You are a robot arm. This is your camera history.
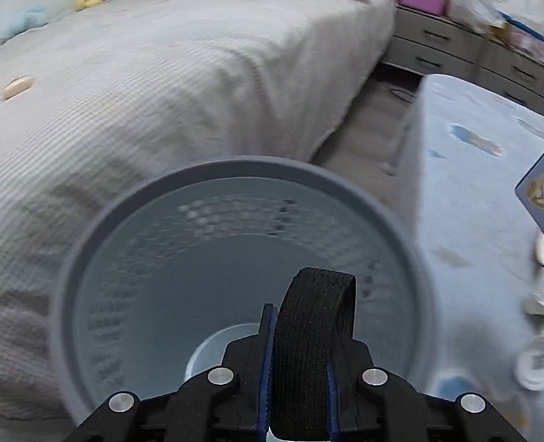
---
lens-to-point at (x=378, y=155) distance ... 104.1 centimeters.
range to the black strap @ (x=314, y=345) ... 9.5 centimeters.
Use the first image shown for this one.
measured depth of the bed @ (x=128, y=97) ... 29.0 centimeters.
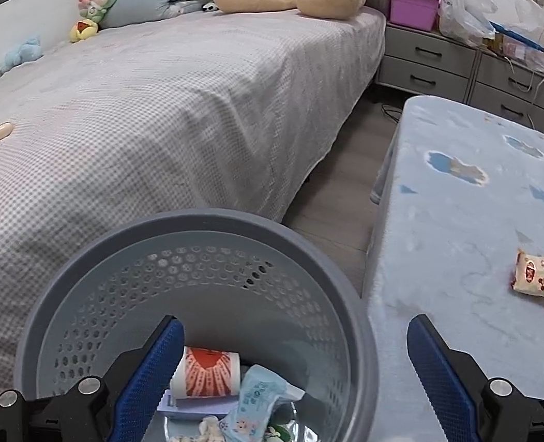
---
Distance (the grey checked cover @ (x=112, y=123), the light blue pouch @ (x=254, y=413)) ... 36.5 centimeters.
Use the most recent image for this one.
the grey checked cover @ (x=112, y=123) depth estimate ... 32.7 centimeters.
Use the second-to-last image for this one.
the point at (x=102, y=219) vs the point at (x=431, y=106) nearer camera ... The point at (x=102, y=219).
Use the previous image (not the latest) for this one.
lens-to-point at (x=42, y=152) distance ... 22.6 centimeters.
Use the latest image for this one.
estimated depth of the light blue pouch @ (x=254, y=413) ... 30.5 centimeters.
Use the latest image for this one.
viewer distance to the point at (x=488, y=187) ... 32.3 centimeters.
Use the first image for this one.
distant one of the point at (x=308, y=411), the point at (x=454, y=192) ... The point at (x=454, y=192).
